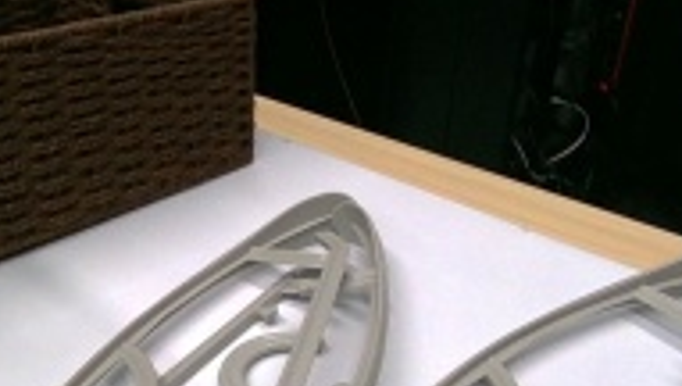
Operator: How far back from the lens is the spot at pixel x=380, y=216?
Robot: 48.9 centimetres
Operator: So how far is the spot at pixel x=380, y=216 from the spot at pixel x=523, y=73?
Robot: 100.2 centimetres
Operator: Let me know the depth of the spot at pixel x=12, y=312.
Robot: 37.9 centimetres
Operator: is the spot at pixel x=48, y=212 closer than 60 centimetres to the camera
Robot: Yes
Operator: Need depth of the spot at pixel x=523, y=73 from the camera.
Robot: 142.4 centimetres
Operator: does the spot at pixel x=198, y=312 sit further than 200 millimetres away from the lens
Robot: Yes
